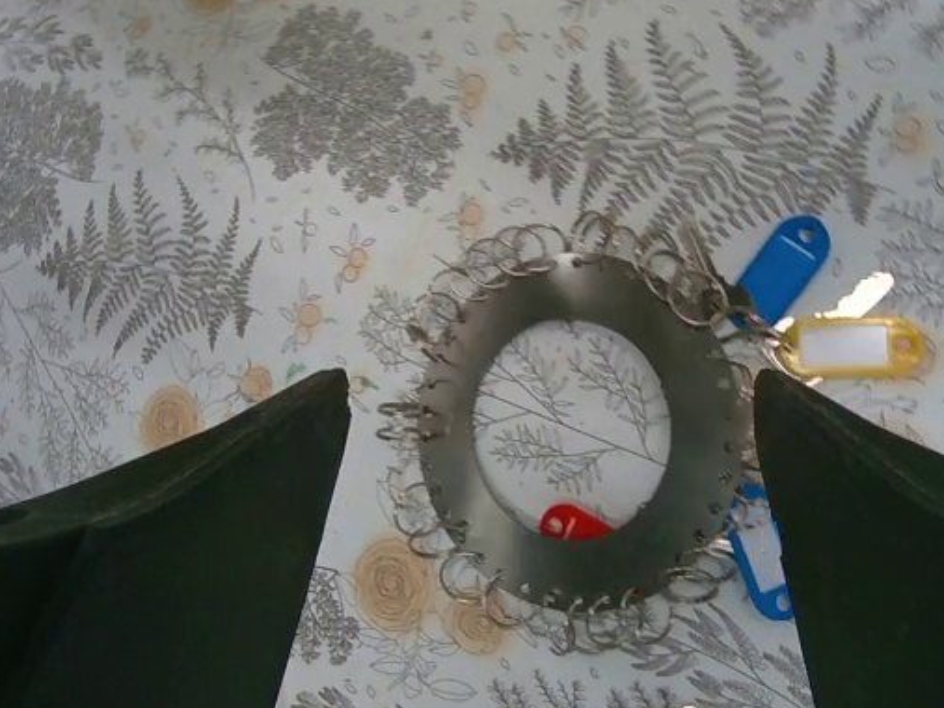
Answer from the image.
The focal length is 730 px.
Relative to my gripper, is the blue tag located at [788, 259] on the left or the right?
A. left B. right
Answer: B
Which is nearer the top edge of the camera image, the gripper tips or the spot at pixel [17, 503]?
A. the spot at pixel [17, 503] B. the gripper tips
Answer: B
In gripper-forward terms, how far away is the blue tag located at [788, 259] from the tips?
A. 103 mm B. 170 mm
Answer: A
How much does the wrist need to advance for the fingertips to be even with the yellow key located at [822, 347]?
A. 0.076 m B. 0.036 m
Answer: A
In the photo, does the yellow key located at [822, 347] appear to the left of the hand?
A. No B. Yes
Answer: A
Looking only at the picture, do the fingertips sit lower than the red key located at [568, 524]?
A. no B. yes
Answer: A
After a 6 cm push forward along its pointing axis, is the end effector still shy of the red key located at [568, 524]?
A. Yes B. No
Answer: B
